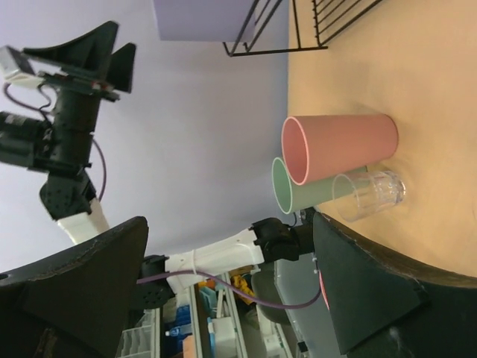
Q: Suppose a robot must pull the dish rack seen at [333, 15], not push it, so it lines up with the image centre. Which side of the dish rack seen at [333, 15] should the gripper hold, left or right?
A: Left.
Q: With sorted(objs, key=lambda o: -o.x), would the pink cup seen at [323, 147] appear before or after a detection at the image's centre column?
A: Before.
